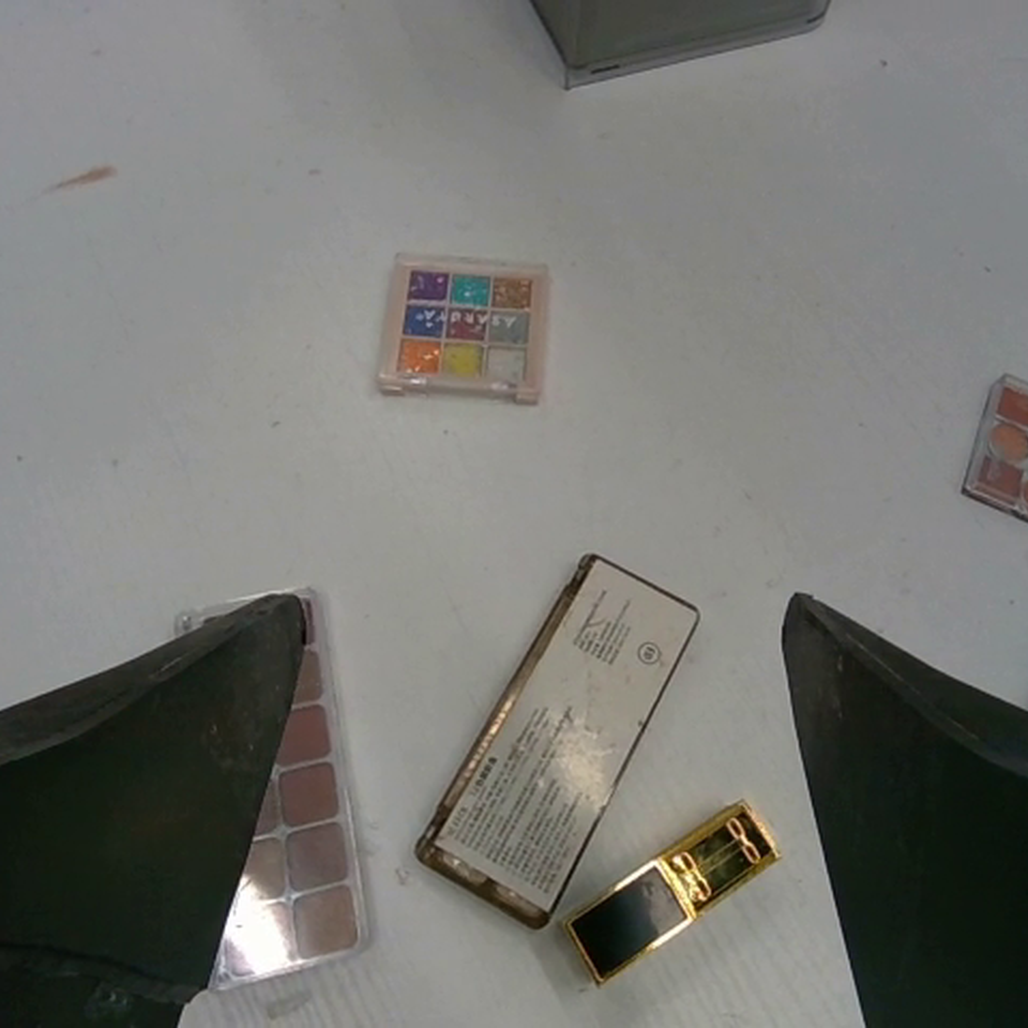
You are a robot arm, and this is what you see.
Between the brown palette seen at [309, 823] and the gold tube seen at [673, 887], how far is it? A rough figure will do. 13 cm
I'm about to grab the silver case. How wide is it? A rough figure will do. 5 cm
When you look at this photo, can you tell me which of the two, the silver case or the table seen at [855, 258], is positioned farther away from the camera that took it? the table
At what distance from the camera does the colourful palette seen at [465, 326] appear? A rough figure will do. 38 cm
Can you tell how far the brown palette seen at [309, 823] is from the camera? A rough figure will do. 29 cm
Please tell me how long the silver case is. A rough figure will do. 13 cm
